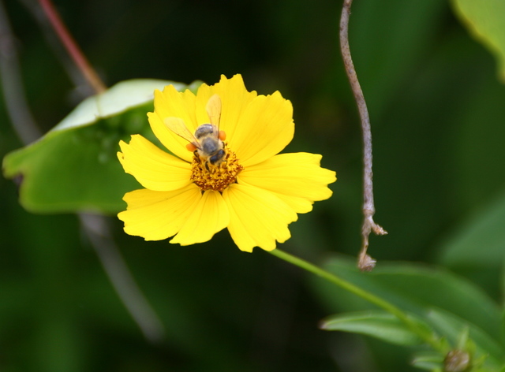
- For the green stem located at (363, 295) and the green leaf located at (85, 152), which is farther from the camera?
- the green leaf
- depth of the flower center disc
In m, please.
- 0.193 m
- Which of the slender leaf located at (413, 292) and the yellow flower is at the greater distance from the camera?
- the slender leaf
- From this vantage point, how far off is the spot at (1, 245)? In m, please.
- 0.286 m
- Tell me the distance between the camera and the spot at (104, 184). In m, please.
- 0.220 m
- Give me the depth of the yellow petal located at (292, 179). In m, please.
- 0.182 m
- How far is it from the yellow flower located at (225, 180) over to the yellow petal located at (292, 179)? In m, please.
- 0.017 m
